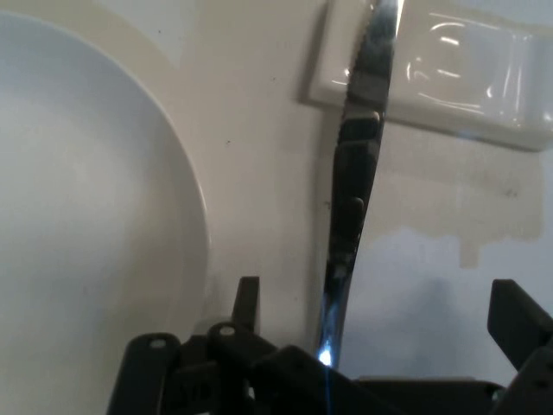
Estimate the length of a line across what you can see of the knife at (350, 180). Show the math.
Real size ≈ 1.6 cm
Endpoints: (332, 177), (372, 184)
Size in the image = √((372 - 332)² + (184 - 177)²) = 41 px
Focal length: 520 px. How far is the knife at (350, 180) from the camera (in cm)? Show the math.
Distance = focal length × real size / size in the image = 520 × 1.6 / 41 = 20.3 cm
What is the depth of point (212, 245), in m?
0.222
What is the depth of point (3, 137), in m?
0.216
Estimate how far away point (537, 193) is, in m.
0.226
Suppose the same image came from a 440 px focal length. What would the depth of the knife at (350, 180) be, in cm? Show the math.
Distance = focal length × real size / size in the image = 440 × 1.6 / 41 = 17.2 cm
